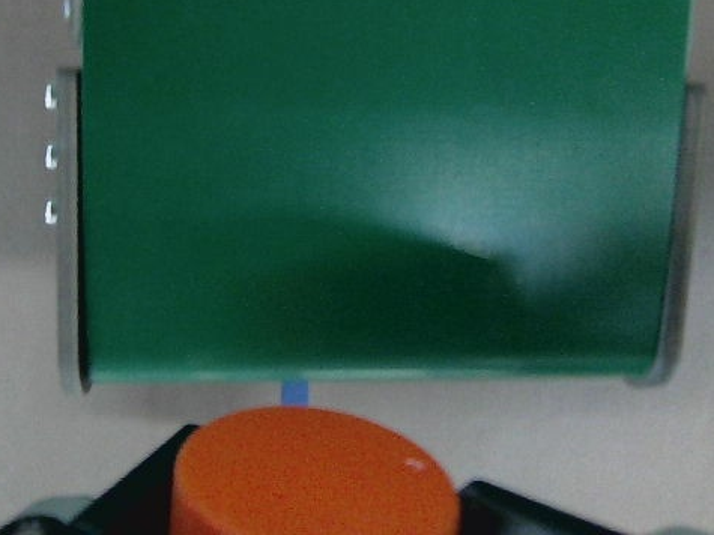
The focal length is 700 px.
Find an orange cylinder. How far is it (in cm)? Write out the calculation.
Position in the image: (266, 471)
Opposite edges: (175, 471), (442, 471)
Apparent size = 442 - 175 = 267 px
Real size ≈ 4.7 cm
Distance from the camera = focal length · real size / apparent size = 700 · 4.7 / 267 = 12.3 cm
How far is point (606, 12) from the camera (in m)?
0.170
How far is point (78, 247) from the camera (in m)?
0.168
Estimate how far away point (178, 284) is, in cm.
17.1
